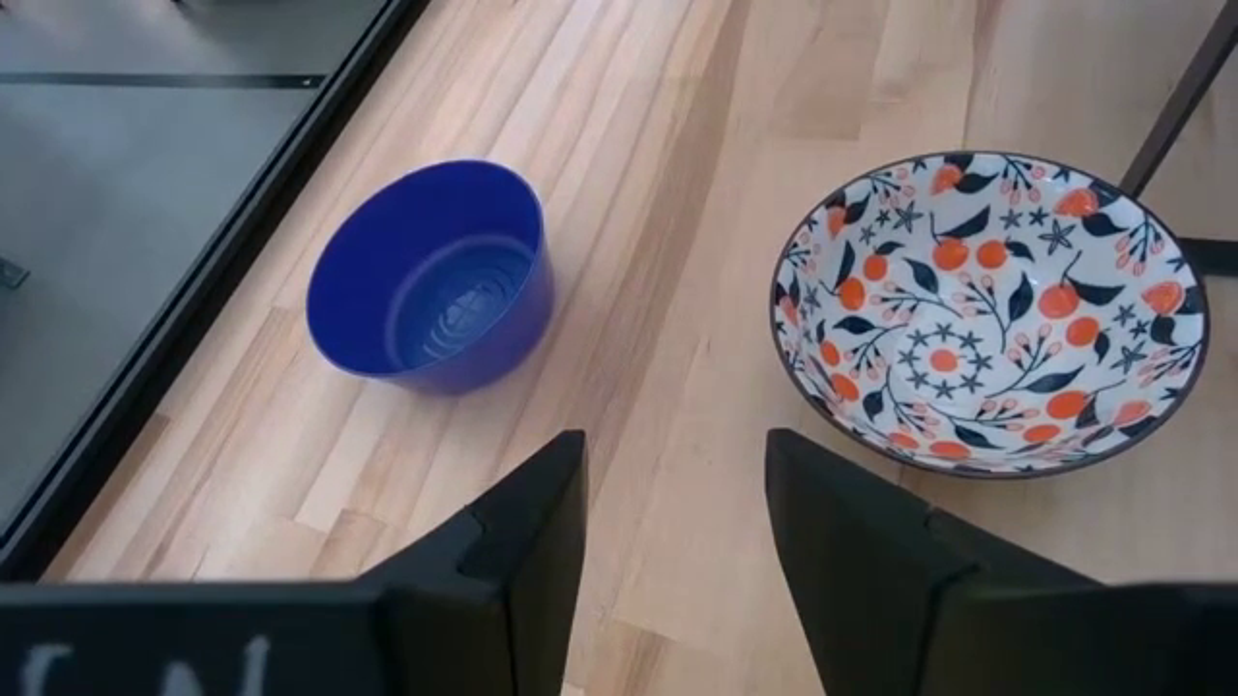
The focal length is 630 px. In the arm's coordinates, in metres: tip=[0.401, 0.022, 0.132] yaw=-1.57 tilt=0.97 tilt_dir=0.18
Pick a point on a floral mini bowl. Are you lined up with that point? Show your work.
Floral mini bowl: at (991, 302)
Spot straight below the gripper: (752, 621)
Gap right in the image: about 0.103 m
Gap up in the image: about 0.103 m
Image right, in the arm's axes = (cos(yaw), sin(yaw)) = (cos(-1.57), sin(-1.57)) = (0.001, -1.000)
Image up, in the arm's axes = (-sin(yaw), cos(yaw)) = (1.000, 0.001)
Move = gap right * image right + gap up * image up = 0.103 * (0.001, -1.000) + 0.103 * (1.000, 0.001) = (0.103, -0.103) m
Goal = tip + move = (0.401, 0.022) + (0.103, -0.103) = (0.504, -0.081) m
Distance to move = sqrt(0.103^2 + (-0.103)^2) = 0.146 m
Lined up (within 0.02 m)? 0.146 >= 0.02, so no
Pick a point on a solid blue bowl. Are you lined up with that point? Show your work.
Solid blue bowl: at (432, 283)
Spot straight below the gripper: (752, 621)
Gap right in the image: about -0.150 m
Gap up in the image: about 0.175 m
Image right, in the arm's axes = (cos(yaw), sin(yaw)) = (cos(-1.57), sin(-1.57)) = (0.001, -1.000)
Image up, in the arm's axes = (-sin(yaw), cos(yaw)) = (1.000, 0.001)
Move = gap right * image right + gap up * image up = -0.150 * (0.001, -1.000) + 0.175 * (1.000, 0.001) = (0.175, 0.150) m
Goal = tip + move = (0.401, 0.022) + (0.175, 0.150) = (0.576, 0.172) m
Distance to move = sqrt(0.175^2 + 0.150^2) = 0.230 m
Lined up (within 0.02 m)? 0.230 >= 0.02, so no
